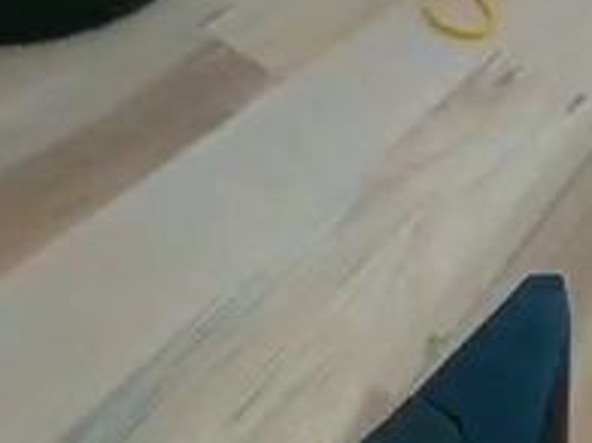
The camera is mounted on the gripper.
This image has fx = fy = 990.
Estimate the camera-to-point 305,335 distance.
27.2 centimetres
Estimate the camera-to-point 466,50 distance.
37.4 centimetres
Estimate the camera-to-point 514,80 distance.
36.7 centimetres
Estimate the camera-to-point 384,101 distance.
34.6 centimetres
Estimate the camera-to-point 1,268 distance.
27.6 centimetres
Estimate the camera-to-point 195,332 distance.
26.9 centimetres
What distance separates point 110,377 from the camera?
25.7 centimetres
